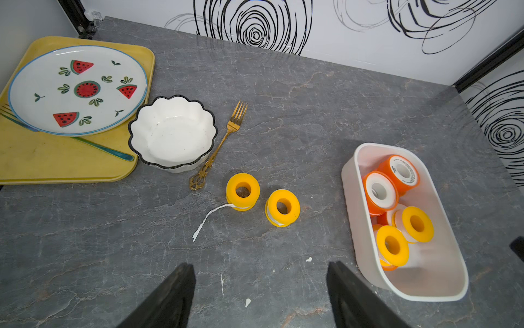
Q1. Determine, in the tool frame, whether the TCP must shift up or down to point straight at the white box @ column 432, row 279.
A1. down

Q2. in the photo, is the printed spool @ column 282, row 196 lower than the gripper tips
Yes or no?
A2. no

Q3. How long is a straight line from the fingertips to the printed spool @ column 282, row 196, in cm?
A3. about 23.1 cm

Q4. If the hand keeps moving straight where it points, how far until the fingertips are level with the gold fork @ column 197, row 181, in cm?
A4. about 21.6 cm

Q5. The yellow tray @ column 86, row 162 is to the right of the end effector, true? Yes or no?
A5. no

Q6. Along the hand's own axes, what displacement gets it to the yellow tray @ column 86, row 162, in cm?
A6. left by 28.7 cm, then down by 4.4 cm, then forward by 21.0 cm

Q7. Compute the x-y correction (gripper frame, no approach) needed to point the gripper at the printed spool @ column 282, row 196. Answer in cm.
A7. right by 4.0 cm, then down by 10.3 cm

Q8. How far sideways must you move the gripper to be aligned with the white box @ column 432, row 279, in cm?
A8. right by 30.0 cm

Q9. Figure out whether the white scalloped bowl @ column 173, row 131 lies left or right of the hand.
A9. left

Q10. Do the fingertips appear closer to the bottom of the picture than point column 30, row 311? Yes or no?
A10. no

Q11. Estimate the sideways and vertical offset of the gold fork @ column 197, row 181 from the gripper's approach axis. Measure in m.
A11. left by 0.111 m, then down by 0.082 m

